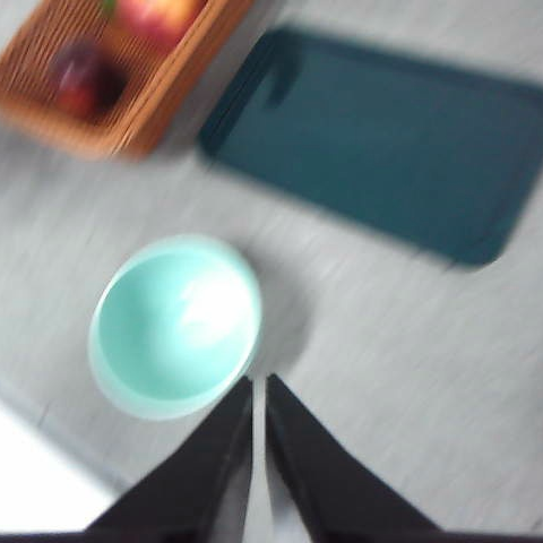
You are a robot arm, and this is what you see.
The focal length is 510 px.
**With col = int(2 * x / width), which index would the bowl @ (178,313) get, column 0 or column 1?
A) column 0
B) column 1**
A

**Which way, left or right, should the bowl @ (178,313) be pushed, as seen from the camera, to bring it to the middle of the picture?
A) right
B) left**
A

